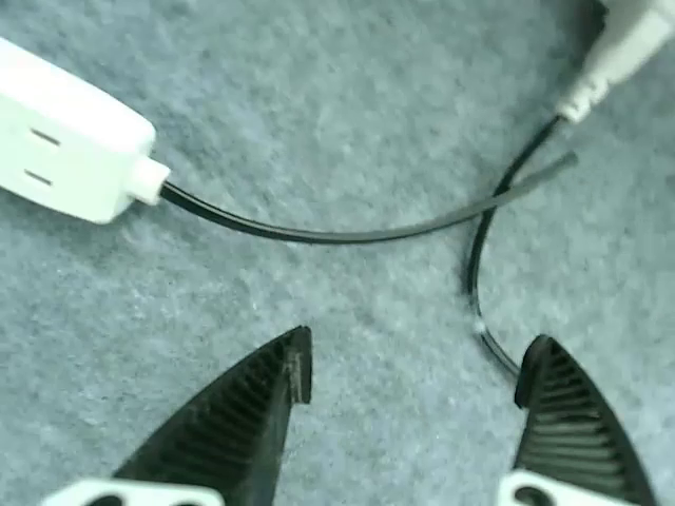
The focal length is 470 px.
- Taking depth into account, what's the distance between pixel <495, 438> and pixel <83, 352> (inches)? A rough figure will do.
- About 6 in
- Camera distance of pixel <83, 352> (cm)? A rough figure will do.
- About 15 cm
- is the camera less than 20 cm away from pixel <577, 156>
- Yes
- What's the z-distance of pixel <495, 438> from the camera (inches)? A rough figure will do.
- About 7 in
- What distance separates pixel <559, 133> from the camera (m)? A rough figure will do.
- About 0.16 m
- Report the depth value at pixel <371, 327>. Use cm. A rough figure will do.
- About 16 cm
